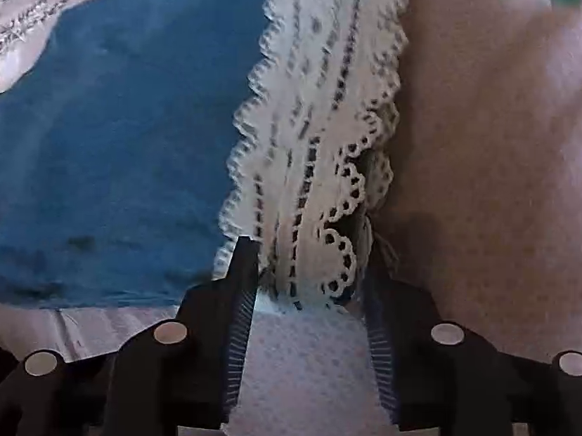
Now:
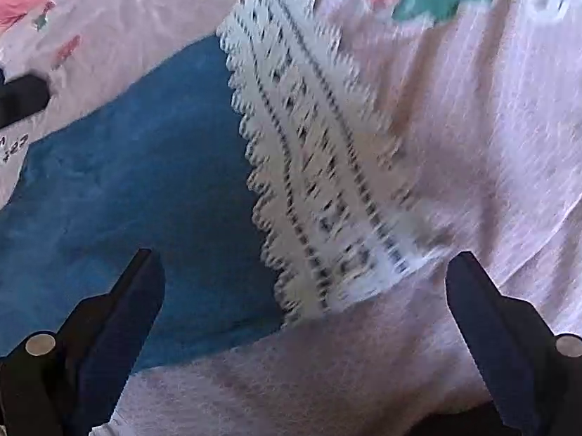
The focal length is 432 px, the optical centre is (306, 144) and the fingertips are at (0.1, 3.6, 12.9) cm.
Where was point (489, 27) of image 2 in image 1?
out of view
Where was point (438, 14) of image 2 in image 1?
out of view
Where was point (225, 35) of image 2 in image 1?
out of view
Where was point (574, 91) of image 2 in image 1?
out of view
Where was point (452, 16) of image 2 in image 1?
[575, 1]
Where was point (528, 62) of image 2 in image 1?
out of view
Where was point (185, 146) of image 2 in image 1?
[204, 46]
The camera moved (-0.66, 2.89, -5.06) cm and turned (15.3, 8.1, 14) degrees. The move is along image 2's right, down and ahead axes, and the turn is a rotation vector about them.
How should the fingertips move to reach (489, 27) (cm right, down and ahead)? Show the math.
Match in image 1: out of view, so can't triangulate
Depth by eye ~ 18.3 cm
Right of the camera ~ 8.5 cm
Down from the camera ~ -5.5 cm
From the fingertips = (right, down, depth) - fingertips = (8.5, -5.5, 18.3) - (0.1, 3.6, 12.9) = (8.4, -9.1, 5.4) cm
Between the fingers? no
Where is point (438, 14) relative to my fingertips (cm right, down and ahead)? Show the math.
Match in image 1: out of view, so can't triangulate
Depth by eye ~ 20.2 cm
Right of the camera ~ 6.6 cm
Down from the camera ~ -6.5 cm
From the fingertips = (right, down, depth) - fingertips = (6.6, -6.5, 20.2) - (0.1, 3.6, 12.9) = (6.5, -10.1, 7.3) cm
Between the fingers? no
